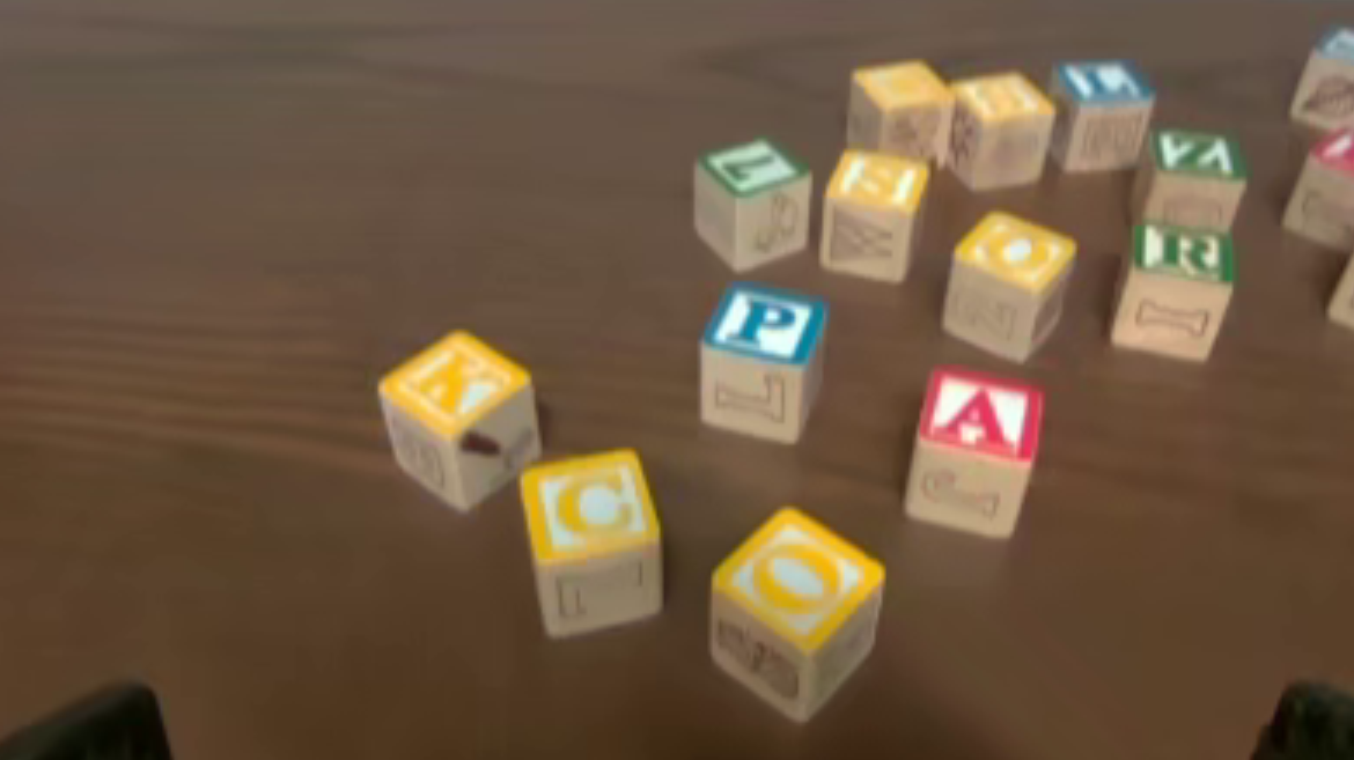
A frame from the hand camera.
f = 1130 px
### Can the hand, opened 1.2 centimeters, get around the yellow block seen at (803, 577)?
No.

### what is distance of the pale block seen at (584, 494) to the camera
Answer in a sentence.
From the lens, the pale block seen at (584, 494) is about 27 centimeters away.

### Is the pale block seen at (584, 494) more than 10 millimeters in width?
Yes.

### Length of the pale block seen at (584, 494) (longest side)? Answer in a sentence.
The estimated length of the pale block seen at (584, 494) is 4 centimeters.

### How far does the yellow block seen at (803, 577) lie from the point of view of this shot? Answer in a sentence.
In this image, the depth of the yellow block seen at (803, 577) is roughly 25 centimeters.

